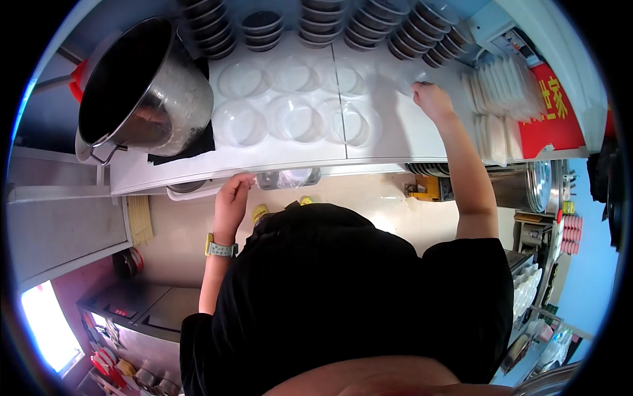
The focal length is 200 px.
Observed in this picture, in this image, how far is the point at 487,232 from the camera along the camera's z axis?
242 mm

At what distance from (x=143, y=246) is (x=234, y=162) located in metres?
1.436

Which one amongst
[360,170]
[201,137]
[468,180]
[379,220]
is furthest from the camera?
[379,220]

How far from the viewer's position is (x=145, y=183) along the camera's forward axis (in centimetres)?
41.0

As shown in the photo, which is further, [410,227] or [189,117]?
[410,227]

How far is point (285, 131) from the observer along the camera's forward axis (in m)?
0.430

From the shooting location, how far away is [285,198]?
1.400 metres

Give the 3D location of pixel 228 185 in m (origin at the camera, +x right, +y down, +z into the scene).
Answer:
(-0.169, -0.027, 0.369)

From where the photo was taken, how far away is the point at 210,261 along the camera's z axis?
1.176 ft

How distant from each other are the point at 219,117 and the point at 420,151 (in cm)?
51.4

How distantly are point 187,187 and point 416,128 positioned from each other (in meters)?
0.836

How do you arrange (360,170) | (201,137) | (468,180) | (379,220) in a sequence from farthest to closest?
(379,220) → (360,170) → (201,137) → (468,180)

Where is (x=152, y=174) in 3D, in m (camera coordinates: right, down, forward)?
(-0.429, -0.066, 0.404)

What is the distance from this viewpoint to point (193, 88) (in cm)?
28.2

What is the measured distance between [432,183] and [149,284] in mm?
2157

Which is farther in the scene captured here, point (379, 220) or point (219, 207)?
point (379, 220)

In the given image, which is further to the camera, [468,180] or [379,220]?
[379,220]

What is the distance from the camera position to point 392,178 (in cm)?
148.7

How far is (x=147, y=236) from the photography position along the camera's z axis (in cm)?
111.7

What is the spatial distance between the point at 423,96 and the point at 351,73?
0.613ft

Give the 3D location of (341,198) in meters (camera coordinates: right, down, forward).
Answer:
(0.188, -0.008, 1.451)

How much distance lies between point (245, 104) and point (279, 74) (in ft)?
0.362

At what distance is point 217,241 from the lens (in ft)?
1.174
